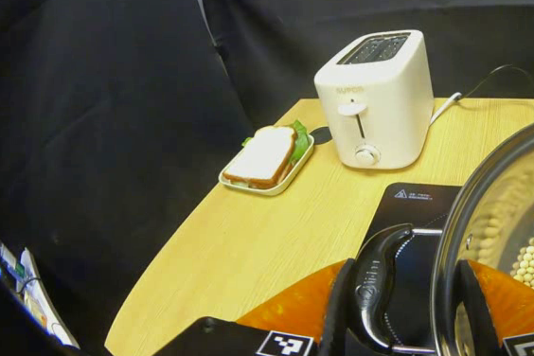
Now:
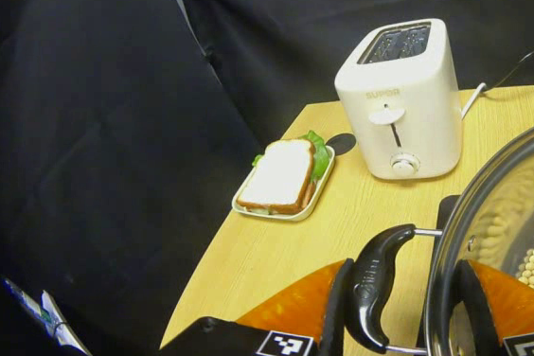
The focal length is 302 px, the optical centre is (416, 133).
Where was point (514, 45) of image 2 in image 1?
[494, 59]
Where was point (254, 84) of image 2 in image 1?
[256, 76]
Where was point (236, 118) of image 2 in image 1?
[235, 104]
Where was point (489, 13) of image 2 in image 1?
[472, 28]
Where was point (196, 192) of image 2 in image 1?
[190, 169]
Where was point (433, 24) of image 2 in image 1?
[411, 34]
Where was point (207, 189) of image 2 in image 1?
[199, 165]
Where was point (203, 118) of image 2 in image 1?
[205, 102]
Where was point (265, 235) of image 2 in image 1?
[242, 205]
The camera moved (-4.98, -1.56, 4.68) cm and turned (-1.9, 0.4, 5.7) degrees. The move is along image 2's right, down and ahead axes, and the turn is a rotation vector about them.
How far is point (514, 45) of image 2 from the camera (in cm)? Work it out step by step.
Match in image 1: (494, 59)
Lens distortion: too large to triangulate
Depth by eye ≈ 53.4 cm
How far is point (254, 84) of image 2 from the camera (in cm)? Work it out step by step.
Match in image 1: (256, 76)
Lens distortion: too large to triangulate
Depth by eye ≈ 62.6 cm
